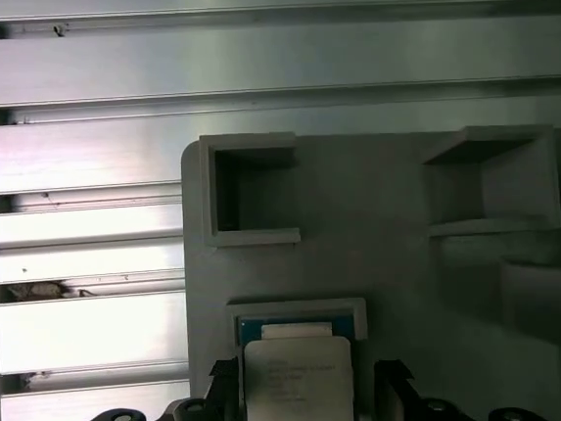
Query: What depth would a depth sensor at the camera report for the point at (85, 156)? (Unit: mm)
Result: 176 mm
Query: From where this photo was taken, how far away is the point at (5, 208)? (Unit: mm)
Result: 176 mm
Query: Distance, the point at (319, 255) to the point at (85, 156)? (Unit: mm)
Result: 114 mm
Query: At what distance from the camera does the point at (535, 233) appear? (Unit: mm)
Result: 174 mm
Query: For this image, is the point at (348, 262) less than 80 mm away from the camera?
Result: No
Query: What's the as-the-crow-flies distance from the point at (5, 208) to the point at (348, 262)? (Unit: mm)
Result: 157 mm
